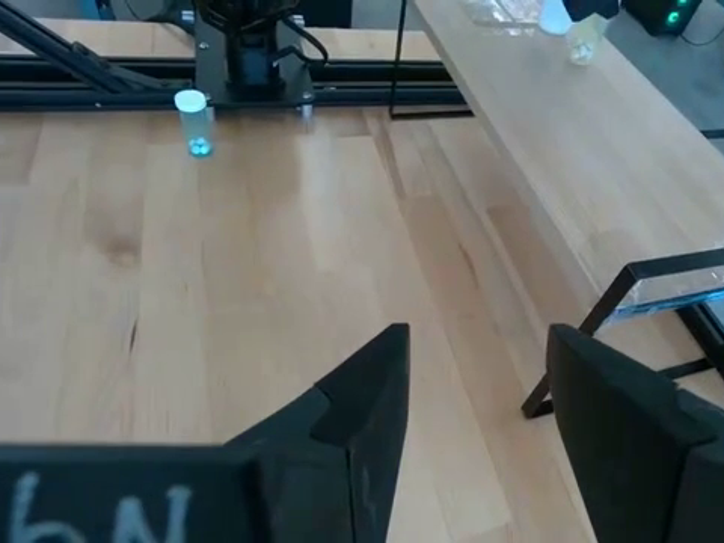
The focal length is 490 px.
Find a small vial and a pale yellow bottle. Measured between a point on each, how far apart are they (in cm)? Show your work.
Small vial: pixel (189, 98), depth ≈ 45.9 cm
Pale yellow bottle: pixel (585, 35), depth ≈ 44.3 cm
Difference in the image plane ≈ 37.6 cm
Depth difference = 45.9 − 44.3 = 1.6 cm
Distance = √(difference in the image plane² + depth difference²) = √(37.6² + 1.6²) = 37.6 cm
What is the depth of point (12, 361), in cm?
33.8
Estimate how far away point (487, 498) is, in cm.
34.1
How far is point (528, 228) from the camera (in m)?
0.525
